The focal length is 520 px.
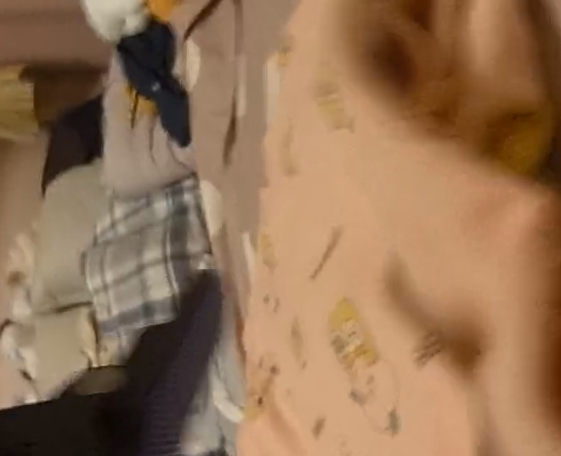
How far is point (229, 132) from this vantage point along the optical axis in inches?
23.49

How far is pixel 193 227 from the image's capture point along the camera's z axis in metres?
0.993

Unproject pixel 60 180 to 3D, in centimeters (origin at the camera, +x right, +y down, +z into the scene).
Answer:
(-65.1, -11.9, 145.0)

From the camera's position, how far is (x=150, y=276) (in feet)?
3.106

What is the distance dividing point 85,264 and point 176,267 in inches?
12.08

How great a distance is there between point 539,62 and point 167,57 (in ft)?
2.521

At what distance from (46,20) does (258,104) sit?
141.7 cm

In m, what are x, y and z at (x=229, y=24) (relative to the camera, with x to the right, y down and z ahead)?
(-0.065, -0.237, 0.584)

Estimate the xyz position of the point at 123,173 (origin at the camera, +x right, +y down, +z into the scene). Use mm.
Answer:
(-330, -105, 1061)

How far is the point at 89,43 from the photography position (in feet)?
5.277

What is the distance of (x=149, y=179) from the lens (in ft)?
3.454

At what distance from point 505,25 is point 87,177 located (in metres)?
1.440

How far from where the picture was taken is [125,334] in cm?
93.7

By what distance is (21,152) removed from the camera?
5.657 feet

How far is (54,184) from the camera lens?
146.0 centimetres

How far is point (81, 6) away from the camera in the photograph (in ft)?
4.871

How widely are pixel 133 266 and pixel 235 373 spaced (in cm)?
34.2
